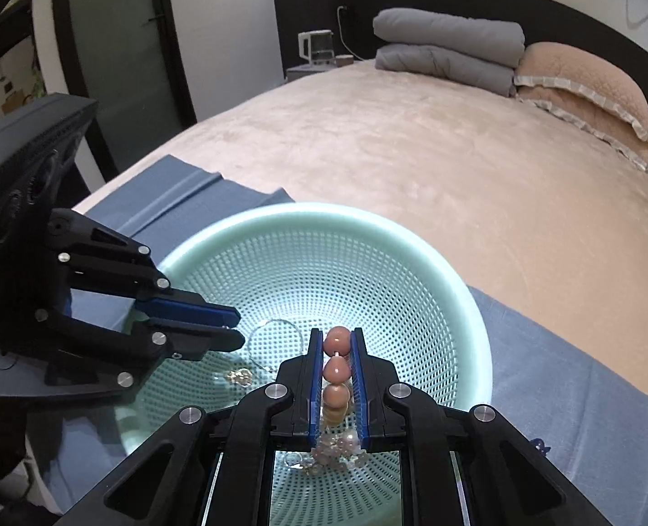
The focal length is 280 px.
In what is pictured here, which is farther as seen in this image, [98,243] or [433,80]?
[433,80]

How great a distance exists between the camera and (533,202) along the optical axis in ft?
0.993

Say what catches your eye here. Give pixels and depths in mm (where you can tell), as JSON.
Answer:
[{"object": "dark headboard", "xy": [468, 2]}, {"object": "white kettle", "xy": [315, 48], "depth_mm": 1242}, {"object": "beige plush blanket", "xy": [422, 147], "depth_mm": 407}, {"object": "thin silver bangle", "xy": [270, 334]}, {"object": "pale green perforated basket", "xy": [459, 287], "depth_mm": 140}, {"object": "dark-framed glass door", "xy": [119, 57]}]

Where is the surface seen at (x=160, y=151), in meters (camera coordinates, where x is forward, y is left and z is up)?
(0.542, 0.389, 0.265)

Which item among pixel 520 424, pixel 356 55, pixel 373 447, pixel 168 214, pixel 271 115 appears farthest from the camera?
pixel 356 55

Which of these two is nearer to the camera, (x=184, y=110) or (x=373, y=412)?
(x=373, y=412)

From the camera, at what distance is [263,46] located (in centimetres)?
152.9

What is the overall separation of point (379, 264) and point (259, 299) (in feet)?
0.330

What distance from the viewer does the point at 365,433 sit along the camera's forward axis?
6.4cm

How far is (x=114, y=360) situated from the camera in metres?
0.091

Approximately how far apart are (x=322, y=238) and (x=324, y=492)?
17.2 centimetres

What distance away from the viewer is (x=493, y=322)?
0.652 feet

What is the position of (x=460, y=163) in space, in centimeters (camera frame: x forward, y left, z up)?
(36.9, -20.6, 15.2)

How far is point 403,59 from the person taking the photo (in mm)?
884

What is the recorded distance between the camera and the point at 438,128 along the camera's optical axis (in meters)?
0.468

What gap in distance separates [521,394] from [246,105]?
2.803ft

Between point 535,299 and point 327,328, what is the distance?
0.197 metres

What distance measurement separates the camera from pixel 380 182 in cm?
33.9
